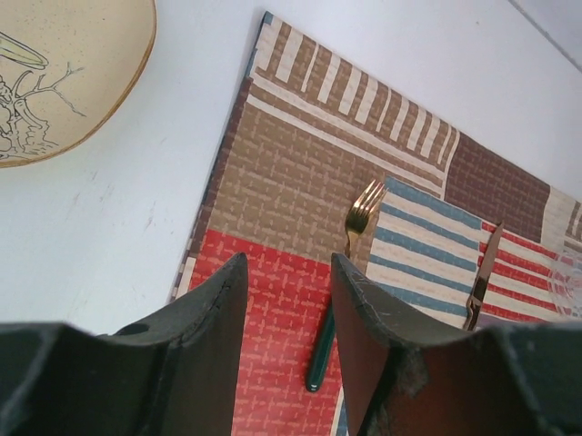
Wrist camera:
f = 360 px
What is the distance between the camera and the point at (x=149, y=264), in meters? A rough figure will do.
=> The depth is 0.25 meters.
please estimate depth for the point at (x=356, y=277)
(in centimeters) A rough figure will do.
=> Estimated at 11 centimeters.
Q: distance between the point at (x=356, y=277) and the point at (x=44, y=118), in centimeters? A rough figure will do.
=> ~22 centimeters
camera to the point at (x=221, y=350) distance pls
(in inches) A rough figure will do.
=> I'd estimate 4 inches.
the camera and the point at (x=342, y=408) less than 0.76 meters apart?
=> Yes.
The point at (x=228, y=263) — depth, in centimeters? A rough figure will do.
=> I'd say 13 centimeters.
